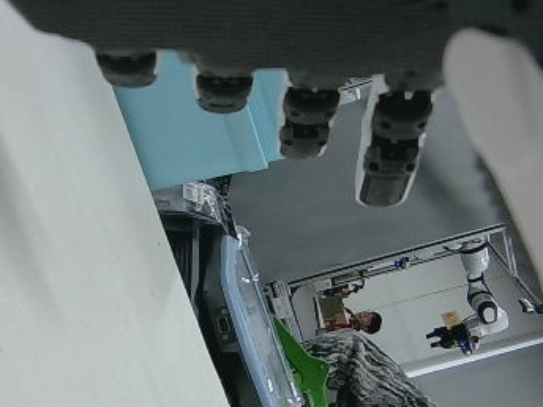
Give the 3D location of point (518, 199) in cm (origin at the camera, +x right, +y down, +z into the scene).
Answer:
(2.7, 0.0, 8.1)

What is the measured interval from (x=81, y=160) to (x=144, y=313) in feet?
0.333

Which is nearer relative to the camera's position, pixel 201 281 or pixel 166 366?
pixel 166 366

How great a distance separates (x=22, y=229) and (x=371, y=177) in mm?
161

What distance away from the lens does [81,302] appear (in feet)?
1.106

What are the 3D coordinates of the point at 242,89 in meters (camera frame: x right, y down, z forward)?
(-0.008, -0.030, 0.196)

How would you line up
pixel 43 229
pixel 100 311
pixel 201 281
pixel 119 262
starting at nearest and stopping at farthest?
pixel 43 229, pixel 100 311, pixel 119 262, pixel 201 281

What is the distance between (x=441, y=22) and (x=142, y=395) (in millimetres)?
339

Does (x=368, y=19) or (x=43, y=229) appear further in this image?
(x=43, y=229)

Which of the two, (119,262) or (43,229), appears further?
(119,262)

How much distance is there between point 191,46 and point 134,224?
0.392 m

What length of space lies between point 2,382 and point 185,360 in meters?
0.267

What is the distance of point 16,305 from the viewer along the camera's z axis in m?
0.270

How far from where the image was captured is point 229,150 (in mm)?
546

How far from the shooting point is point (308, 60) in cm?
9.3

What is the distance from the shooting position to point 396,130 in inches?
7.51

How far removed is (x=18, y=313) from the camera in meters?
0.268

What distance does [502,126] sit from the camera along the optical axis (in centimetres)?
8.0

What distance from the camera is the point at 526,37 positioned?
7.4 centimetres

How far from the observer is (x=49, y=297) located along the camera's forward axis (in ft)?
0.993

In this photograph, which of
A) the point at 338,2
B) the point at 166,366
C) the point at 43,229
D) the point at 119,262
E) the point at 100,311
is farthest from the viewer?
the point at 166,366

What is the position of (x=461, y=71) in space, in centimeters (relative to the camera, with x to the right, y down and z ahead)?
(2.1, -1.5, 8.3)

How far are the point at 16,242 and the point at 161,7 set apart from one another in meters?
0.224
